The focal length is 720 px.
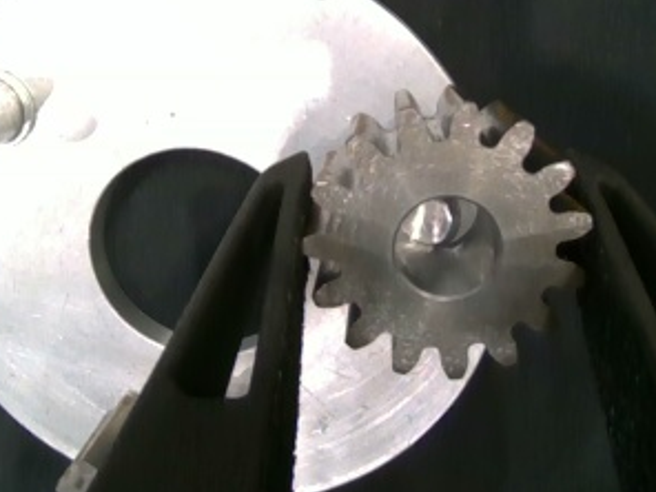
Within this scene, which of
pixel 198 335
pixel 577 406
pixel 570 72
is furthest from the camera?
pixel 577 406

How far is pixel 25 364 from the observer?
186 millimetres

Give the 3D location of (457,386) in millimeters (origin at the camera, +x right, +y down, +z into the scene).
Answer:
(31, 33, 172)

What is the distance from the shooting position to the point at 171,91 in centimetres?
15.5

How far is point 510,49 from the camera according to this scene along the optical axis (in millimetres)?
147

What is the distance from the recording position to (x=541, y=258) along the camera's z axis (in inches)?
3.92

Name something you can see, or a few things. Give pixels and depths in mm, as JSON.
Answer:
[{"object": "planetary gear", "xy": [439, 244], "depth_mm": 108}]

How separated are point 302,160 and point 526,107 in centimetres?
5.9

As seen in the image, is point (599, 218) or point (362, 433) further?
point (362, 433)

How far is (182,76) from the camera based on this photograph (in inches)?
6.04

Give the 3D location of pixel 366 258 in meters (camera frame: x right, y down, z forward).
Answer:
(0.006, 0.002, 0.103)

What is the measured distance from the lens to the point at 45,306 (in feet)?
0.588

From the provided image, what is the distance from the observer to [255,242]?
0.326 ft

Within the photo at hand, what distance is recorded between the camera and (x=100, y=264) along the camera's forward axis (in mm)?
177

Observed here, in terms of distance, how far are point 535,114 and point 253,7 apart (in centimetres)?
6.3

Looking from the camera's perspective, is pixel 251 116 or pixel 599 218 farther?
pixel 251 116

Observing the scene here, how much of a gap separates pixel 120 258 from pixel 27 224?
2.2cm
